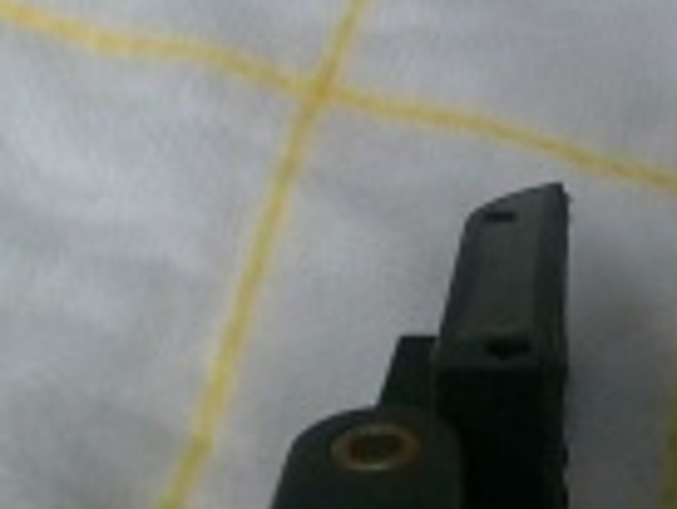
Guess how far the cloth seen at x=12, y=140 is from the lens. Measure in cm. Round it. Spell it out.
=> Thirteen centimetres
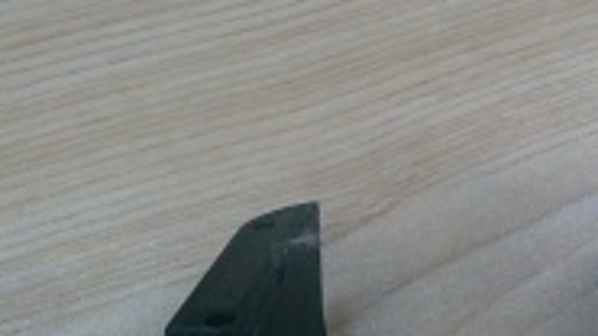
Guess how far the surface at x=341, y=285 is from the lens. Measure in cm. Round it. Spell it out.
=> Eleven centimetres
